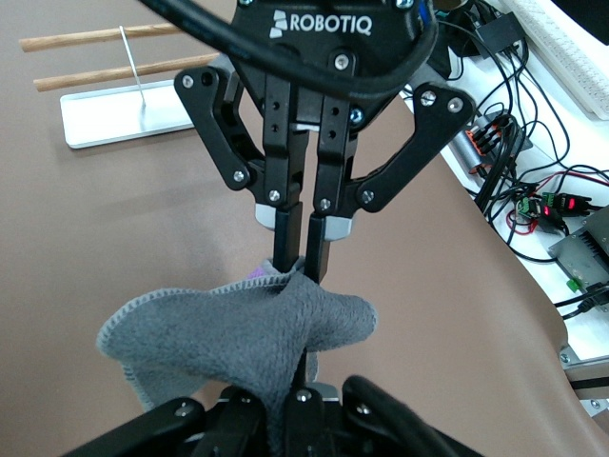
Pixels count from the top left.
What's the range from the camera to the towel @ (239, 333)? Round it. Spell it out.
Thirteen centimetres
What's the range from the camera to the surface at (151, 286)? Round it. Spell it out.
Forty-five centimetres
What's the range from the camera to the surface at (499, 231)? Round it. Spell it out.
Fifty-seven centimetres
